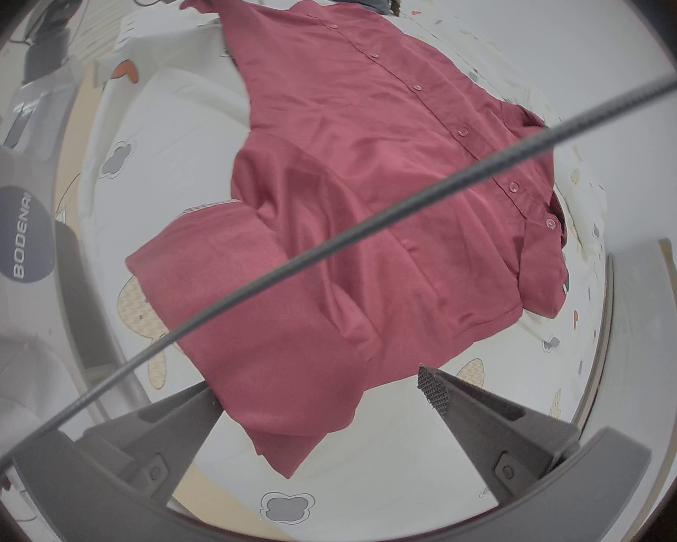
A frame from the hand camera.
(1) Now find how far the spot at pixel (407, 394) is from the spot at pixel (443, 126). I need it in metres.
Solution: 0.288m
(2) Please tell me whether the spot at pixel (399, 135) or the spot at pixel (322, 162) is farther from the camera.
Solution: the spot at pixel (399, 135)
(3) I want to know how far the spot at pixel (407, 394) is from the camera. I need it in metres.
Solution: 0.131m
